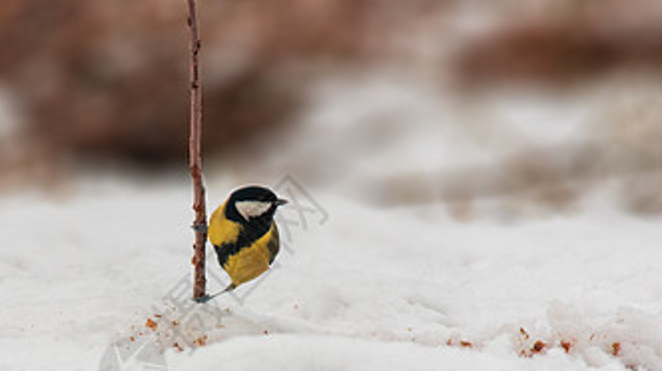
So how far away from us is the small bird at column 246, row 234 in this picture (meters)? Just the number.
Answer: 1.040
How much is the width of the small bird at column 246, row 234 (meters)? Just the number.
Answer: 0.058
